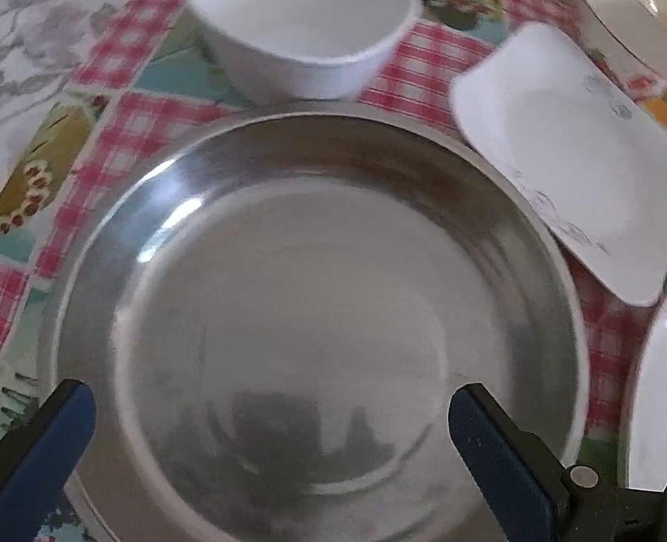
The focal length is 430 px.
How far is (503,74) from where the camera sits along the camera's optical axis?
0.241 metres

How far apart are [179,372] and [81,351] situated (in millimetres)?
45

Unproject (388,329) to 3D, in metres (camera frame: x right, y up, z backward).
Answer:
(0.026, -0.027, -0.197)

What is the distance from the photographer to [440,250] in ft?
0.693

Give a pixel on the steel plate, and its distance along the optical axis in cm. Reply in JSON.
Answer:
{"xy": [317, 324], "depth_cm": 19.4}

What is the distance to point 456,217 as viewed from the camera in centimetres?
21.1

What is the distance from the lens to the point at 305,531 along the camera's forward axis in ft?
0.528

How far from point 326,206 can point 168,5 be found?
204 millimetres

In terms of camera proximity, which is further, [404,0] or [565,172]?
[565,172]

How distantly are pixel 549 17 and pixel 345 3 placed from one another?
21.9 centimetres

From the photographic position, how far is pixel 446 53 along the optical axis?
265mm

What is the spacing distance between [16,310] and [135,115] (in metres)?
0.131

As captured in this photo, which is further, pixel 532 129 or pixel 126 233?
pixel 532 129

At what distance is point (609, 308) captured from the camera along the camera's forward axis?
221 millimetres

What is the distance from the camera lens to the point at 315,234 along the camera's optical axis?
0.679ft

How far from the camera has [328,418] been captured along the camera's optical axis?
0.590ft

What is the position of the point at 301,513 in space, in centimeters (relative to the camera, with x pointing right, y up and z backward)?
(-1.1, -10.5, -16.4)

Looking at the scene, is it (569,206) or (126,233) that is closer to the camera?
(126,233)
